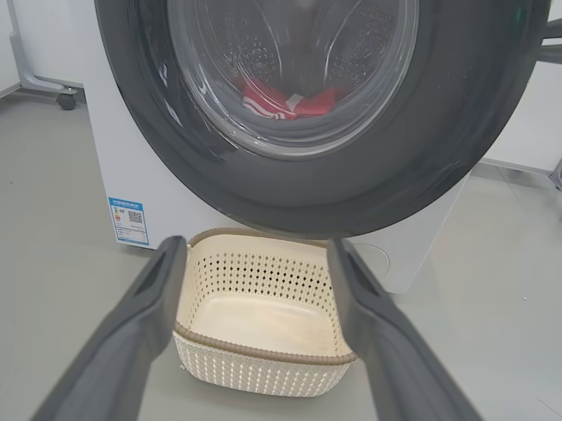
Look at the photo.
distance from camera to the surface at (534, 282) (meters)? about 0.808m
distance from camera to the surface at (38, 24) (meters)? about 1.078m
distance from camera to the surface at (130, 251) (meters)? about 0.706m
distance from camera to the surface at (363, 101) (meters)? about 0.459m
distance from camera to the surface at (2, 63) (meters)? about 1.064m
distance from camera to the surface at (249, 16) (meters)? about 0.474m
